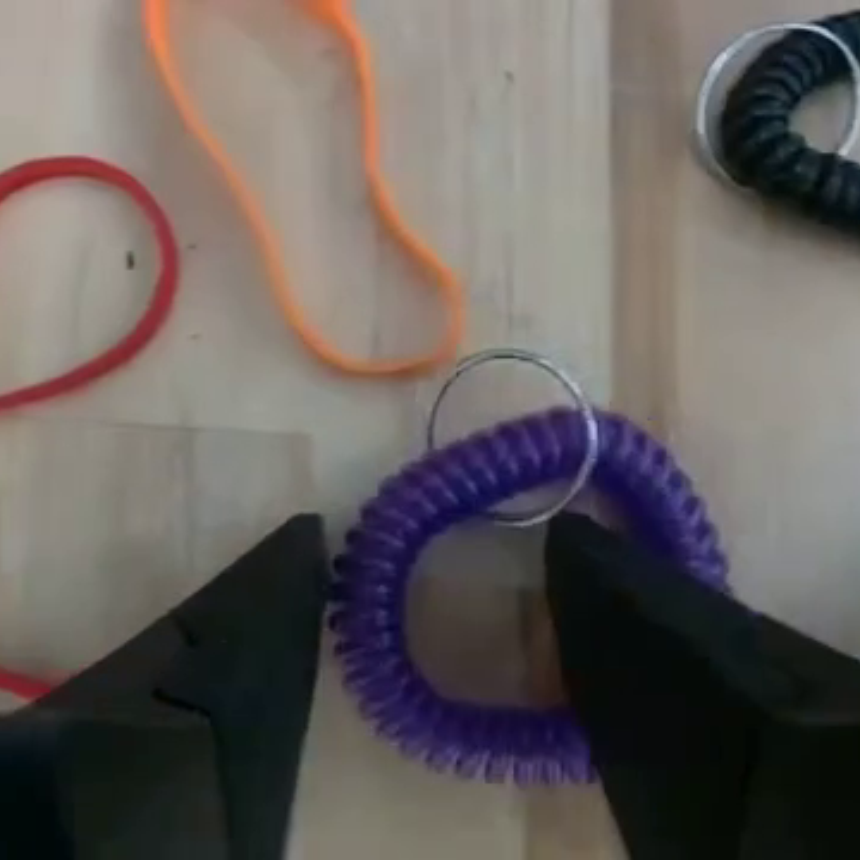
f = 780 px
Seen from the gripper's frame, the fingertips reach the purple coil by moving 4 millimetres to the right, 16 millimetres down and 18 millimetres back.
